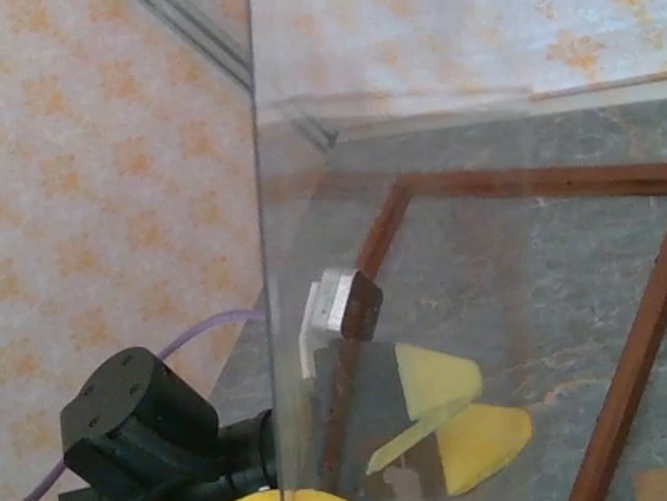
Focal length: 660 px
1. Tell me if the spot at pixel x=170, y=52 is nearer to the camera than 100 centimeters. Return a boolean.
true
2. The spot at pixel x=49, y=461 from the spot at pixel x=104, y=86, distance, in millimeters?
~466 millimeters
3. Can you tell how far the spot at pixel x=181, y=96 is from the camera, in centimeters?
~86.2 centimeters
